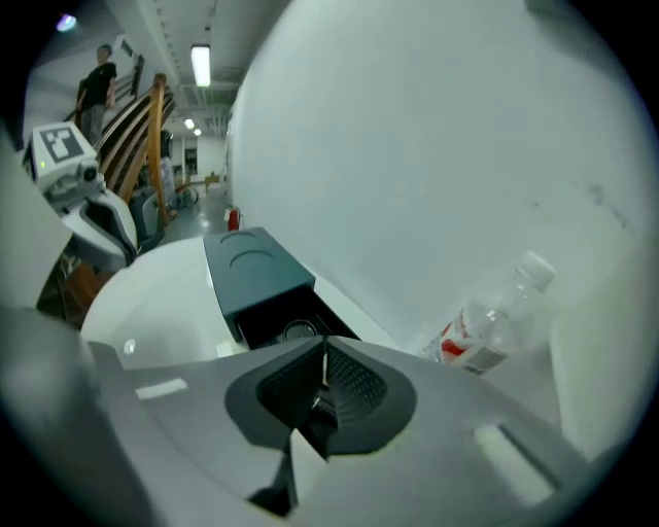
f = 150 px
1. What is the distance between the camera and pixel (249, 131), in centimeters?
Approximately 81.8 cm.
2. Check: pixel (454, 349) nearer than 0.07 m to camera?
no
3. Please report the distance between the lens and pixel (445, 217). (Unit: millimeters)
Pixel (445, 217) sits about 148 mm away.
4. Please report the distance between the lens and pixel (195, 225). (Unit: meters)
1.972 m or so.
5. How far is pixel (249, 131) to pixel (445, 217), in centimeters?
127.4 cm
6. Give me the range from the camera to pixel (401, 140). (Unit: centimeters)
Looks like 16.4 cm.
